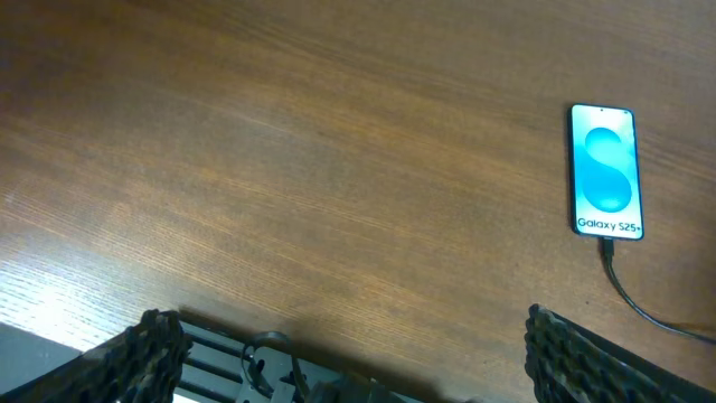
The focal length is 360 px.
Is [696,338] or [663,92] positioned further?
[663,92]

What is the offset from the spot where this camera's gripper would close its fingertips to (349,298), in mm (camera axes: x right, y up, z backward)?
(-8, -64, -276)

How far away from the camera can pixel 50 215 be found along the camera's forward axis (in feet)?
1.245

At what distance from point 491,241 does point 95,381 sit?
379 millimetres

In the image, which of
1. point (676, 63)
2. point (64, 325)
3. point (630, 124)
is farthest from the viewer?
point (676, 63)

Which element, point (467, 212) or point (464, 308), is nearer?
point (464, 308)

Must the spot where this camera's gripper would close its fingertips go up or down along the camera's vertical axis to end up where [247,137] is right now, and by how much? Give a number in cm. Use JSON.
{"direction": "up", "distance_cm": 10.7}

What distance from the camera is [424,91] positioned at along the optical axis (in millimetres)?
433

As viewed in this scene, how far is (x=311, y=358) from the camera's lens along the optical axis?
13.32 inches

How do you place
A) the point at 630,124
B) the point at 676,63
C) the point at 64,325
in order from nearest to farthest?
the point at 64,325 → the point at 630,124 → the point at 676,63

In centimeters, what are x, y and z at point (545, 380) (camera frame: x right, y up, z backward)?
(4.5, -4.3, -8.7)

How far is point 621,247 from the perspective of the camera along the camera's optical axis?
1.299 ft

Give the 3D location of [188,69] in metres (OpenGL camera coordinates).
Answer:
(-0.201, 0.157, -0.427)

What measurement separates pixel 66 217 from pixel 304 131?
0.879ft

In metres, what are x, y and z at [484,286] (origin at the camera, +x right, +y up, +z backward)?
(0.132, -0.087, -0.380)

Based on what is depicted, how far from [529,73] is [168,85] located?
0.434m

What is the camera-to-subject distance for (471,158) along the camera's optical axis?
0.414 metres

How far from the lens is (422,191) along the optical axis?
1.320 feet

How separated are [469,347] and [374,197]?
0.596 ft

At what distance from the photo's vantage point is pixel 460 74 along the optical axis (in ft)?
1.446

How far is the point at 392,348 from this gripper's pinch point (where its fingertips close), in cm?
29.1

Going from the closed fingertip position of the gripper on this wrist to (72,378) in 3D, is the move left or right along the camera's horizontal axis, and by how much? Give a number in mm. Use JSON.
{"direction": "left", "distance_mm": 50}

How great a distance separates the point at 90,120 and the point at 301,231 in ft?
0.898

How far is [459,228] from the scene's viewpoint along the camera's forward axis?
1.291 ft

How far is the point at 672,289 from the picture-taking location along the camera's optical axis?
0.387m

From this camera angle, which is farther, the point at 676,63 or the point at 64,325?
the point at 676,63

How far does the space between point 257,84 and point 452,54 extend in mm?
239
